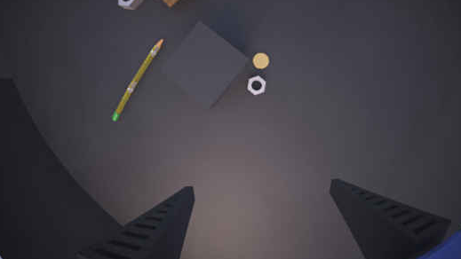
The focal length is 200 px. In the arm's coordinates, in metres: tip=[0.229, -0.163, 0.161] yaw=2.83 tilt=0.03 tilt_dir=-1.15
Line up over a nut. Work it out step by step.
Nut: at (262, 85)
Where the gripper would land: (253, 130)
Offset right in the picture ≈ 0.011 m
Offset up in the picture ≈ 0.055 m
Picture right, in the arm's axes = (cos(yaw), sin(yaw)) = (cos(2.83), sin(2.83)) = (-0.952, 0.307)
Picture up, in the arm's axes = (-sin(yaw), cos(yaw)) = (-0.307, -0.952)
Move = offset right * picture right + offset up * picture up = 0.011 * (-0.952, 0.307) + 0.055 * (-0.307, -0.952) = (-0.027, -0.049) m
Goal = tip + move = (0.229, -0.163) + (-0.027, -0.049) = (0.202, -0.212) m
Distance to move = sqrt((-0.027)^2 + (-0.049)^2) = 0.056 m
Lined up already (within 0.02 m)? 0.056 >= 0.02, so no
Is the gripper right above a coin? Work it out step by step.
Coin: at (260, 60)
Where the gripper would land: (253, 130)
Offset right in the picture ≈ 0.011 m
Offset up in the picture ≈ 0.084 m
Picture right, in the arm's axes = (cos(yaw), sin(yaw)) = (cos(2.83), sin(2.83)) = (-0.952, 0.307)
Picture up, in the arm's axes = (-sin(yaw), cos(yaw)) = (-0.307, -0.952)
Move = offset right * picture right + offset up * picture up = 0.011 * (-0.952, 0.307) + 0.084 * (-0.307, -0.952) = (-0.036, -0.077) m
Goal = tip + move = (0.229, -0.163) + (-0.036, -0.077) = (0.193, -0.240) m
Distance to move = sqrt((-0.036)^2 + (-0.077)^2) = 0.085 m
Lined up (within 0.02 m)? 0.085 >= 0.02, so no
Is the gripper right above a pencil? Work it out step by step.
Pencil: at (137, 79)
Where the gripper would land: (253, 130)
Offset right in the picture ≈ -0.147 m
Offset up in the picture ≈ 0.070 m
Picture right, in the arm's axes = (cos(yaw), sin(yaw)) = (cos(2.83), sin(2.83)) = (-0.952, 0.307)
Picture up, in the arm's axes = (-sin(yaw), cos(yaw)) = (-0.307, -0.952)
Move = offset right * picture right + offset up * picture up = -0.147 * (-0.952, 0.307) + 0.070 * (-0.307, -0.952) = (0.118, -0.112) m
Goal = tip + move = (0.229, -0.163) + (0.118, -0.112) = (0.347, -0.275) m
Distance to move = sqrt(0.118^2 + (-0.112)^2) = 0.163 m
Lined up (within 0.02 m)? 0.163 >= 0.02, so no
